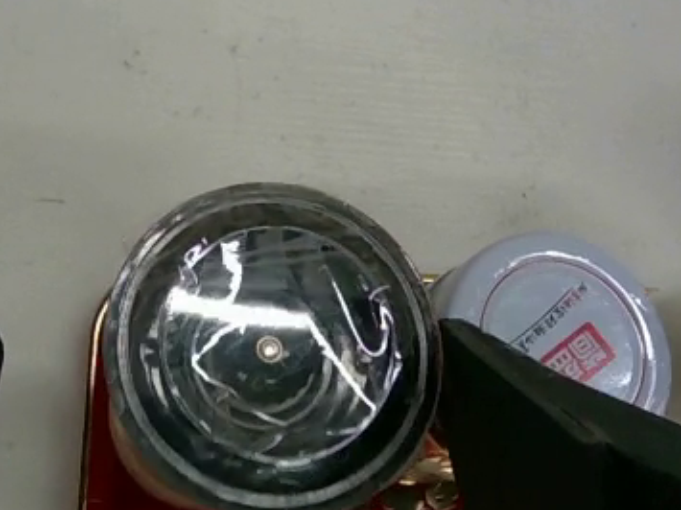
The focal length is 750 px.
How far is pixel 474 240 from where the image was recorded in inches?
12.21

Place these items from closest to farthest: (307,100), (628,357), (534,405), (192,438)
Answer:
(534,405)
(192,438)
(628,357)
(307,100)

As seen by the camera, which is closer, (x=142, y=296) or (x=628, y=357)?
(x=142, y=296)

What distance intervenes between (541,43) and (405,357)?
0.830 feet

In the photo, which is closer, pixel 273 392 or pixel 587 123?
pixel 273 392

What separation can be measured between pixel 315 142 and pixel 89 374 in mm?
128

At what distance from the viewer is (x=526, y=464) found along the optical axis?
105 mm

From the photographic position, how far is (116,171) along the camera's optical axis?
27.5cm

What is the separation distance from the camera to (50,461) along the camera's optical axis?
238mm

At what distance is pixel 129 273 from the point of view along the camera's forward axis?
5.23 inches

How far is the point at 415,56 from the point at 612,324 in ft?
0.56

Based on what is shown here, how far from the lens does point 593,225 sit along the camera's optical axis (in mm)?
329

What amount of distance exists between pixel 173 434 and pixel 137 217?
16.0cm

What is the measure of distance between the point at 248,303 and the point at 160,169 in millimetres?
160

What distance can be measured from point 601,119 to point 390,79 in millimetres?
98

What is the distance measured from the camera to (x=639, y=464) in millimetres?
79

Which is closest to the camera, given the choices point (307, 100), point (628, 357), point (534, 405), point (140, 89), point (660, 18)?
point (534, 405)

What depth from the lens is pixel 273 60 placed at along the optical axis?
0.31 metres

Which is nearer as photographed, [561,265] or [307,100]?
[561,265]

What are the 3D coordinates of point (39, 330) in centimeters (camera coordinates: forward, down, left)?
(24.9, 2.6, 10.5)

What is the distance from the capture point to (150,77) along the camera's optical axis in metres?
0.29

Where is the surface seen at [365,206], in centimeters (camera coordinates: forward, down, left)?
(30.1, -1.9, -0.9)

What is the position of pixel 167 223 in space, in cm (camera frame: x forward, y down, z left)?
(13.7, -0.6, 3.2)
